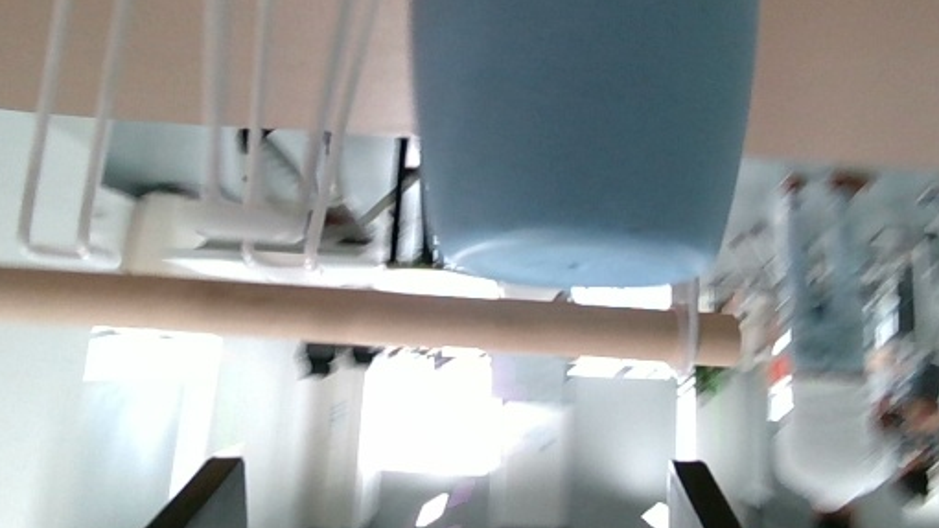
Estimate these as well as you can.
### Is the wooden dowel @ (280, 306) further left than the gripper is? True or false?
True.

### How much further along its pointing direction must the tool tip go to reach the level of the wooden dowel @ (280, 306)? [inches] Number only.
0.2

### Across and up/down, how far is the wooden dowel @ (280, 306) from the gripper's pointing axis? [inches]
1.7 to the left, then 1.5 up

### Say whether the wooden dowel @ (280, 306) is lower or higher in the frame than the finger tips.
Higher.

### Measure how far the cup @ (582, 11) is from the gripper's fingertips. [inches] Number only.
4.2

